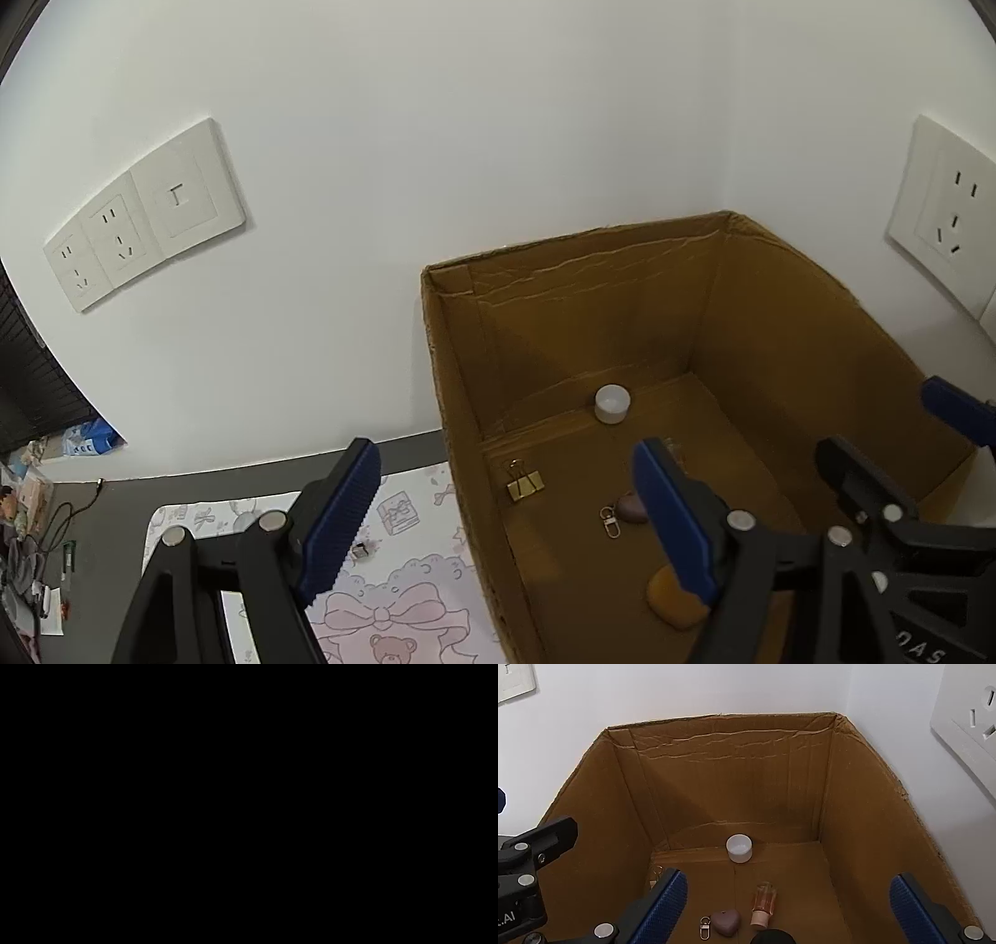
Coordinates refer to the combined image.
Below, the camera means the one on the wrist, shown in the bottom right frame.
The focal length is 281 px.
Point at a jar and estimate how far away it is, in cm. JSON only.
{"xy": [740, 848], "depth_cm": 38.0}
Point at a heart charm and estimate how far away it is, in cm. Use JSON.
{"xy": [725, 922], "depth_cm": 30.4}
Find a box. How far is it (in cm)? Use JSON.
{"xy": [740, 746], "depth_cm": 31.5}
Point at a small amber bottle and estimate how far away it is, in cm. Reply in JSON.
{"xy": [763, 904], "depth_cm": 32.6}
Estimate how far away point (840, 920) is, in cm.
32.6
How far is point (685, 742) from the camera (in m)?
0.301
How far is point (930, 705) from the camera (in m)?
0.155
